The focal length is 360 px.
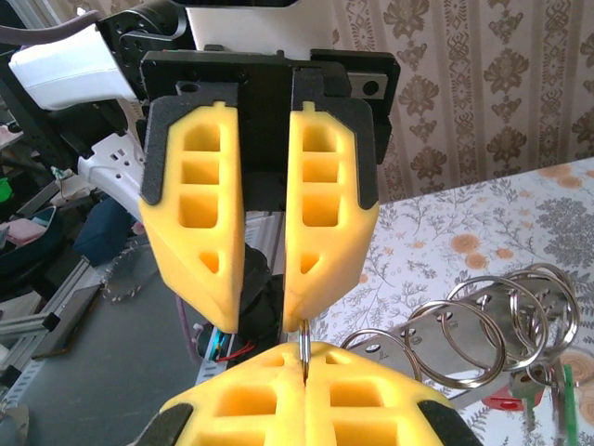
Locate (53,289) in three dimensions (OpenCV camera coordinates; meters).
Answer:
(-0.923, 0.250, 1.344)

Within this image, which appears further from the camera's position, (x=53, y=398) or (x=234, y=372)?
(x=53, y=398)

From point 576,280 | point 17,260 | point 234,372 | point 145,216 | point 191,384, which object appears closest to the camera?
point 234,372

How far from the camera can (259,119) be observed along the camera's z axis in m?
0.139

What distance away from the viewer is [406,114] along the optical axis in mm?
650

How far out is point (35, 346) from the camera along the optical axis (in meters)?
0.691

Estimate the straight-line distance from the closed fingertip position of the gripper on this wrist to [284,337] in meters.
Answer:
0.440

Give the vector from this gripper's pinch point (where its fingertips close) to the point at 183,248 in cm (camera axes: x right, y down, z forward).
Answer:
(-3.2, -2.9, 0.2)

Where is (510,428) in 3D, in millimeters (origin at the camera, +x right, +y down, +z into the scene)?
(200, 196, 341)

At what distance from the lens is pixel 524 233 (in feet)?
1.693

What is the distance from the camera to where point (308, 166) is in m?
0.109

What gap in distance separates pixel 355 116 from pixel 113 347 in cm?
65.2

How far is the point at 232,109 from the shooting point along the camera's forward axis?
0.120 m

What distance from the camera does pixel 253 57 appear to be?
5.12 inches

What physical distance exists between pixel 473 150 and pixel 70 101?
0.646 metres

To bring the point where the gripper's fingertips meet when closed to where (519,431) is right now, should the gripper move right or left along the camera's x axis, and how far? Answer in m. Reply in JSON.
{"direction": "right", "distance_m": 0.205}

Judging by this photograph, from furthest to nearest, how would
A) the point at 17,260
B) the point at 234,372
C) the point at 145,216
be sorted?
the point at 17,260 > the point at 145,216 > the point at 234,372

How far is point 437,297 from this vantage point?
0.483 meters

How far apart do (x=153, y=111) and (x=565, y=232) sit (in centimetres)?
56.3

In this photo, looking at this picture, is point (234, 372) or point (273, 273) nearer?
point (234, 372)

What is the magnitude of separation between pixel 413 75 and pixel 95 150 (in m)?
0.497

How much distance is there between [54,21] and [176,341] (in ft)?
1.859

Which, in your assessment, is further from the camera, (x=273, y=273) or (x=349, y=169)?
(x=273, y=273)

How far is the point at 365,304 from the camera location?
51.3 centimetres

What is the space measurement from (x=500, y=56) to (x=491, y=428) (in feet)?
1.774

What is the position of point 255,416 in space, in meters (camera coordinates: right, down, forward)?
(-0.007, 0.032, 0.060)

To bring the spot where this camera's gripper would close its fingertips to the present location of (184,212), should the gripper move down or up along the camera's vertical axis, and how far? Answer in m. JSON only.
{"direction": "up", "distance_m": 0.039}
